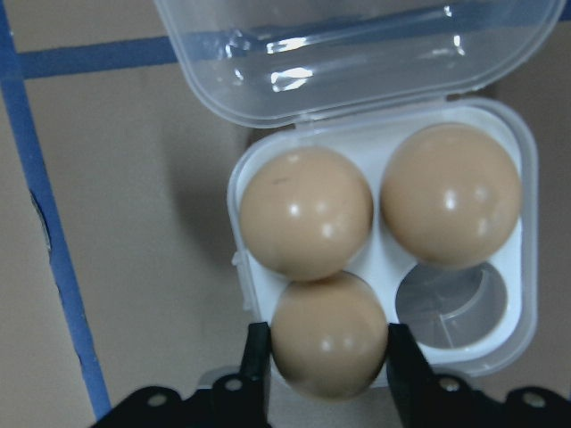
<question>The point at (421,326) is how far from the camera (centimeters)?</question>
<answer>17.6 centimetres</answer>
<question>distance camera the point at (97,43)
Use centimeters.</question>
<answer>15.7 centimetres</answer>
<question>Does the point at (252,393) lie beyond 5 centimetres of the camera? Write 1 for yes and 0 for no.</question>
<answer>1</answer>
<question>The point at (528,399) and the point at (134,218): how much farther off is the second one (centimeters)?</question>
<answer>7.8 centimetres</answer>
